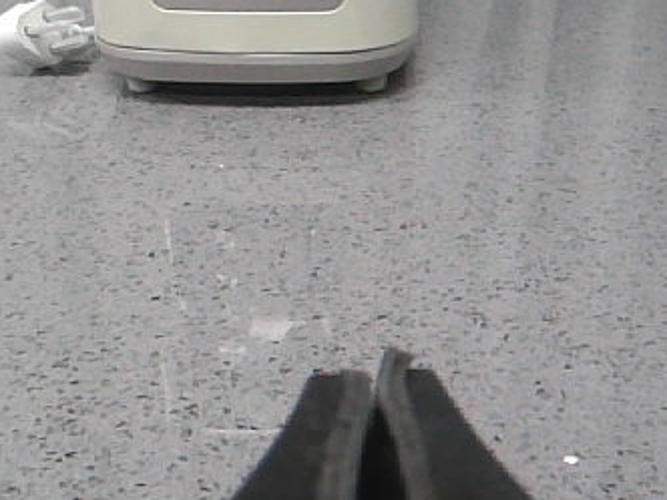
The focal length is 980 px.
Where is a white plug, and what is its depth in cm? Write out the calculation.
Pixel: (39, 33)
Opposite edges: (43, 1), (43, 65)
Size in the image = 65 - 1 = 64 px
True size ≈ 3.2 cm
Depth = focal length · true size / size in the image = 980 · 3.2 / 64 = 49.0 cm
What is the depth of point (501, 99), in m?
0.457
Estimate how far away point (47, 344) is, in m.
0.273
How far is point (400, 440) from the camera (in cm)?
10.0
